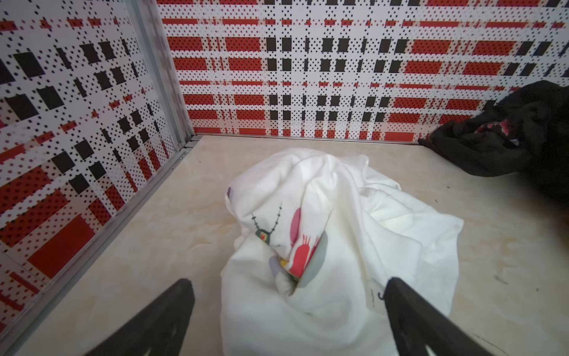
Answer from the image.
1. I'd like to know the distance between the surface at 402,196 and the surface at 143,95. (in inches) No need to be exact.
18 inches
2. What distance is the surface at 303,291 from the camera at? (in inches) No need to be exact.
5 inches
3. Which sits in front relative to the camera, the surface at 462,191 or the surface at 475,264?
the surface at 475,264
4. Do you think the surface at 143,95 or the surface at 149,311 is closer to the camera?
the surface at 149,311
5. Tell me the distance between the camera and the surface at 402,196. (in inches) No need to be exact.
9 inches
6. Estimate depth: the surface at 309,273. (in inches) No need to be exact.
5 inches
